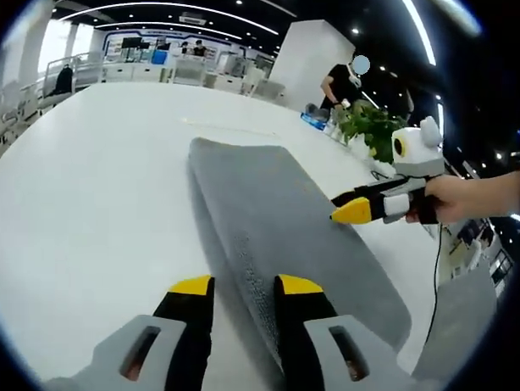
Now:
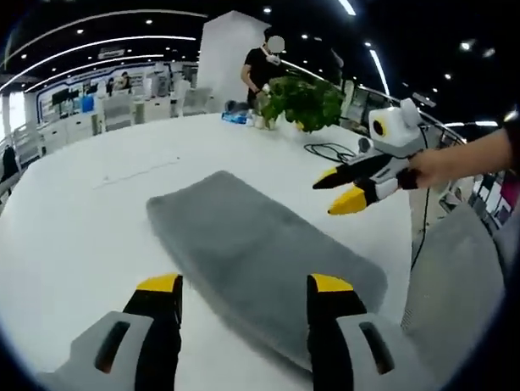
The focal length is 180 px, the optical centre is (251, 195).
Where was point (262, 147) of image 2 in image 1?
[340, 156]
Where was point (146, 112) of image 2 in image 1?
[217, 84]
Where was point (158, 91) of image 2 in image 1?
[232, 70]
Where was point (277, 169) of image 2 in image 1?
[356, 180]
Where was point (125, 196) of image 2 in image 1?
[227, 144]
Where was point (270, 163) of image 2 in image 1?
[350, 173]
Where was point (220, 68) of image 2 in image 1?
[297, 70]
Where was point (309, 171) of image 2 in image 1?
hidden
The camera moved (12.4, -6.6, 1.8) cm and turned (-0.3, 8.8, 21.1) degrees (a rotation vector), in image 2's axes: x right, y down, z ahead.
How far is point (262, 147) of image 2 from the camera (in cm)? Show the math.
In image 1: (340, 156)
Lens distortion: too large to triangulate
Depth by eye ≈ 59.9 cm
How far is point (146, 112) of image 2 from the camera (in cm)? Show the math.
In image 1: (217, 84)
Lens distortion: too large to triangulate
Depth by eye ≈ 203.9 cm
